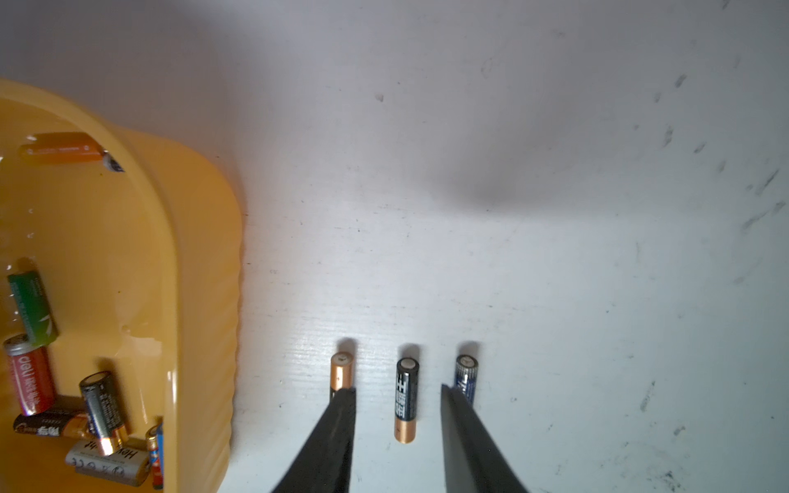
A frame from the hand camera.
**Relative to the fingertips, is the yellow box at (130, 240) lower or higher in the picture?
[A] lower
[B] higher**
[B] higher

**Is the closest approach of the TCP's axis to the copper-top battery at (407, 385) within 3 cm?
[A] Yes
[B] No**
[B] No

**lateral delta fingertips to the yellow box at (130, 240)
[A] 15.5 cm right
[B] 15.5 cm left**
[B] 15.5 cm left

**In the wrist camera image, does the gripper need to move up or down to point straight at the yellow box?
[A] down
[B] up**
[B] up

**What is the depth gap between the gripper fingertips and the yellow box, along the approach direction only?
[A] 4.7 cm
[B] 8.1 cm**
[B] 8.1 cm

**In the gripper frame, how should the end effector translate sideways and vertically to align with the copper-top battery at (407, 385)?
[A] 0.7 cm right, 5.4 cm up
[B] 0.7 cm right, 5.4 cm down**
[B] 0.7 cm right, 5.4 cm down

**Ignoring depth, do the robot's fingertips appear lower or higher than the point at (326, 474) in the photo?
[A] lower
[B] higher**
[B] higher

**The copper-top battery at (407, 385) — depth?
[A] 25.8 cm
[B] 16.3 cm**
[B] 16.3 cm

